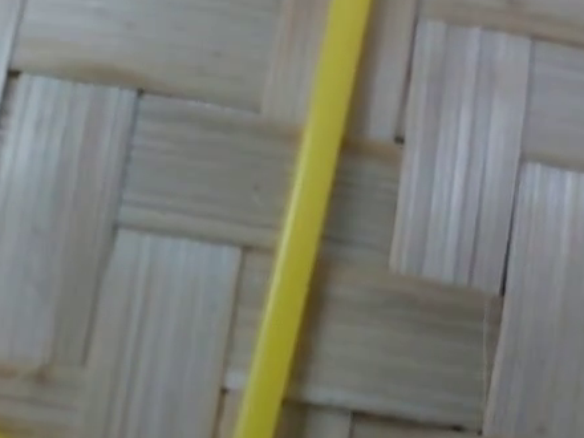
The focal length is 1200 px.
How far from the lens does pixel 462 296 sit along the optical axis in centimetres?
13.2

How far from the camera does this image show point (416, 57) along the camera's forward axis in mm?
134

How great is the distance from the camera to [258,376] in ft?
0.414

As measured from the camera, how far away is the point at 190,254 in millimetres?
129

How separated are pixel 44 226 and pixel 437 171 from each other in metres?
0.043

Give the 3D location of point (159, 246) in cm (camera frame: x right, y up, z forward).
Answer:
(-1.4, -0.3, 12.9)

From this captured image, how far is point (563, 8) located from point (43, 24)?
56mm

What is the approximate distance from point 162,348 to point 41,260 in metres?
0.016

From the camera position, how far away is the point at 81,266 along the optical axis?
0.128m

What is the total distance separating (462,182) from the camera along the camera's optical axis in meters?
0.134

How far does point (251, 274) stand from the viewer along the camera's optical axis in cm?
12.9

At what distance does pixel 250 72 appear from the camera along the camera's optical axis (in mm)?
131

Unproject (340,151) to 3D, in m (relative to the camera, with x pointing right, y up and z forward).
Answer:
(0.005, 0.007, 0.133)

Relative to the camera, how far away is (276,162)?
130mm

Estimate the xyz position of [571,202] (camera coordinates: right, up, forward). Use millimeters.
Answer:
(30, 2, 134)

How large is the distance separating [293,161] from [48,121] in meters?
0.027

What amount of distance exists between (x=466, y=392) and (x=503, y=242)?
0.055 feet
